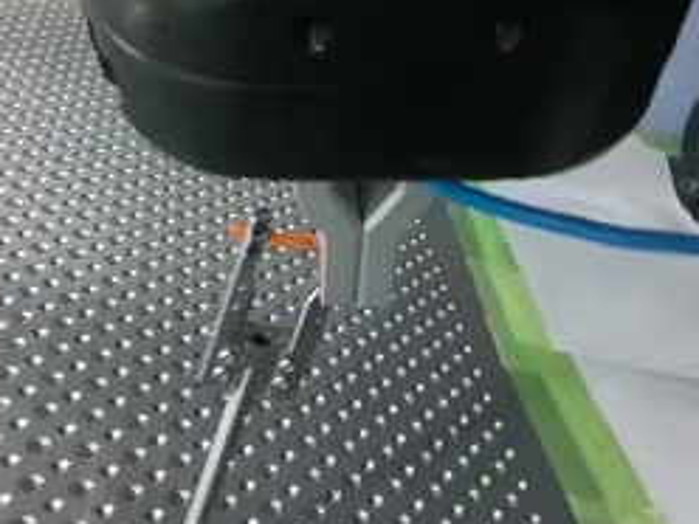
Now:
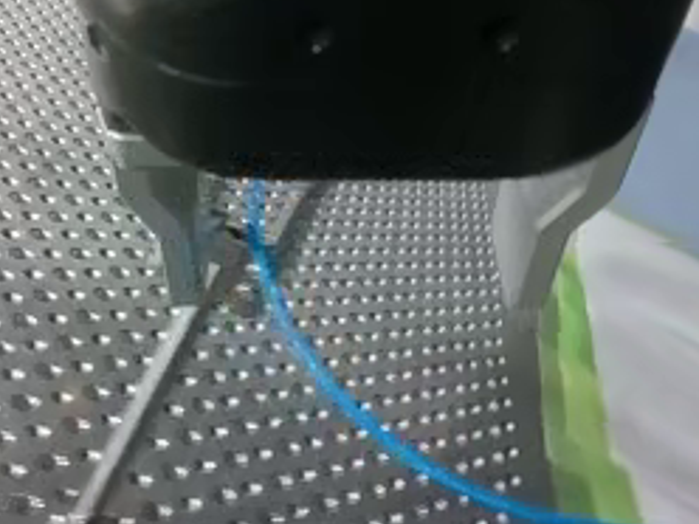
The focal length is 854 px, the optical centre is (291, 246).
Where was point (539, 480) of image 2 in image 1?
[506, 387]
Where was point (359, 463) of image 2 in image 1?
[366, 429]
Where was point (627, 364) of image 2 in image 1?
[541, 248]
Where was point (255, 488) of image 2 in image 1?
[295, 485]
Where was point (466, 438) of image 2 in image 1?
[440, 372]
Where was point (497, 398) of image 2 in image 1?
[452, 324]
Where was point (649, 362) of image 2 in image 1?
[558, 237]
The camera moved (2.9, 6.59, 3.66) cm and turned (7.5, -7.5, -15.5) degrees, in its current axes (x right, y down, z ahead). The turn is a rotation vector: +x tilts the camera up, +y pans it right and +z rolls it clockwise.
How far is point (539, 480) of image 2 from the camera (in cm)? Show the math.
Same point in image 1: (506, 387)
Lens distortion: small
Corrected for the turn = (506, 387) rotated by (-7.5, 7.5, 15.5) degrees = (573, 585)
Disparity in y = 585 - 480 = 105 px
Pixels from centre = 585 - 246 = 339 px
Depth = (focal length * move down - pixels from centre * move ahead) / disparity = (854 * 6.59 - 339 * 3.66) / 105 = (5627.86 - 1240.74) / 105 = 4387.12 / 105 = 41.8 cm
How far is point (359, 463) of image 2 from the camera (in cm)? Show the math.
Same point in image 1: (366, 429)
Lens distortion: small
Corrected for the turn = (366, 429) rotated by (-7.5, 7.5, 15.5) degrees = (414, 583)
Disparity in y = 583 - 463 = 120 px
Pixels from centre = 583 - 246 = 337 px
Depth = (focal length * move down - pixels from centre * move ahead) / disparity = (854 * 6.59 - 337 * 3.66) / 120 = (5627.86 - 1233.42) / 120 = 4394.44 / 120 = 36.6 cm
